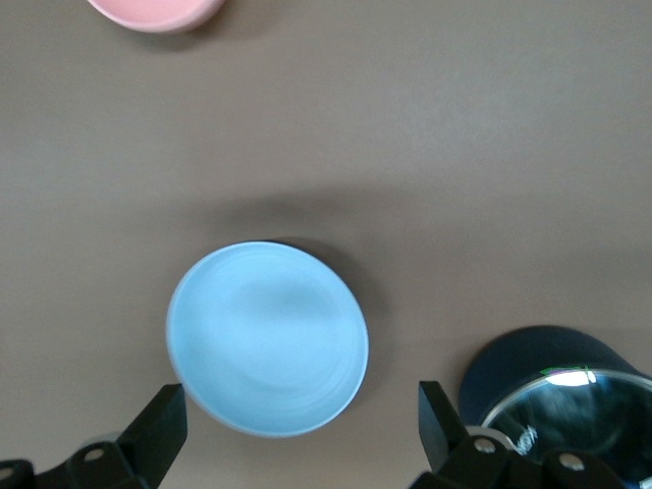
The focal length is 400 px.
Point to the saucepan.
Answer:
(555, 392)

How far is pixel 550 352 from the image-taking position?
0.321 m

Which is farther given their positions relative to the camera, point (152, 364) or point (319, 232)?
point (152, 364)

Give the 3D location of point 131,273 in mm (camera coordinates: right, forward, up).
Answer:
(-211, 421, -29)

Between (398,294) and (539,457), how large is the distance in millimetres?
170

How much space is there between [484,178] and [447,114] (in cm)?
6.5

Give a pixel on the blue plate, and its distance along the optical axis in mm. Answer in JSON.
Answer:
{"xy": [267, 339], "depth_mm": 409}

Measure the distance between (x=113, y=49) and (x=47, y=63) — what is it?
7.3 cm

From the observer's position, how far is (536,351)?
0.329 metres

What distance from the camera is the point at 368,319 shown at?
39.2cm

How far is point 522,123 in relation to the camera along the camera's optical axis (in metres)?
0.332

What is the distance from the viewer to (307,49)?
345 mm

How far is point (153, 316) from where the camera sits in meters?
0.429

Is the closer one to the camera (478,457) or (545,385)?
(478,457)

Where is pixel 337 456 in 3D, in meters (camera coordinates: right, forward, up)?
(0.010, 0.433, -0.233)

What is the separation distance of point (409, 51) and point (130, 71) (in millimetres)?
260

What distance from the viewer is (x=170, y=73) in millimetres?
367

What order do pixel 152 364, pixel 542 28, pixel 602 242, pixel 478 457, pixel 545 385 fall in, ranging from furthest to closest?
1. pixel 152 364
2. pixel 602 242
3. pixel 542 28
4. pixel 545 385
5. pixel 478 457

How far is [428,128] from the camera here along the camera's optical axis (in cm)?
34.4
